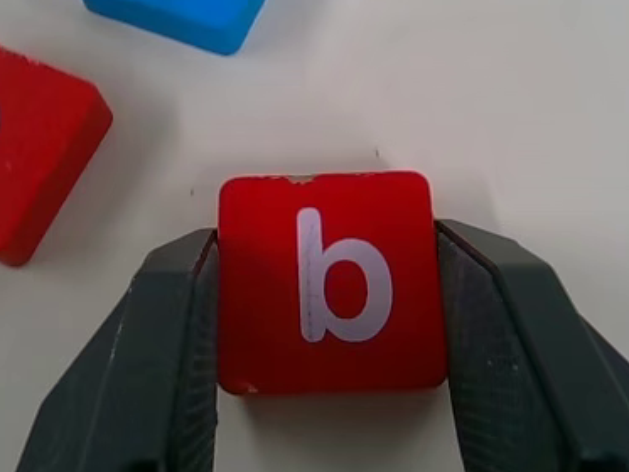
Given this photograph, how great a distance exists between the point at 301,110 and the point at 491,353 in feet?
0.19

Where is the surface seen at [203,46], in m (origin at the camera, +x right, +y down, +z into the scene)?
(-0.020, -0.034, 0.118)

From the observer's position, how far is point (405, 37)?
0.12m

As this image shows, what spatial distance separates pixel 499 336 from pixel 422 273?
0.02 meters

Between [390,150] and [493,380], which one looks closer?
[493,380]

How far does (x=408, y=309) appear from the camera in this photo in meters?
0.09

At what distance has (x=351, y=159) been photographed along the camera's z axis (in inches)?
4.54

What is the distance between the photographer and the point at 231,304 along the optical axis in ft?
0.31

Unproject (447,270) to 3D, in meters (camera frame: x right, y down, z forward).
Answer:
(0.018, 0.005, 0.093)

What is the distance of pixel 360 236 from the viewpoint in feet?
0.32

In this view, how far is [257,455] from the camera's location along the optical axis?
0.10 metres

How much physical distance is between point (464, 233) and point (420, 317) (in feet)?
0.04

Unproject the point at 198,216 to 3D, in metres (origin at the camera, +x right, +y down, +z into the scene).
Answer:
(-0.020, -0.003, 0.112)

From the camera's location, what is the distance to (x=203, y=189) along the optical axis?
11.4 cm

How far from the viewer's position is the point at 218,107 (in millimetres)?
118

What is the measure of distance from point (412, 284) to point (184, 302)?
0.04 metres

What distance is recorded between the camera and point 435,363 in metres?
0.09

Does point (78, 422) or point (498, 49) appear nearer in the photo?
point (78, 422)

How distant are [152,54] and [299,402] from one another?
67 mm

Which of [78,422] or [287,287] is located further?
[287,287]
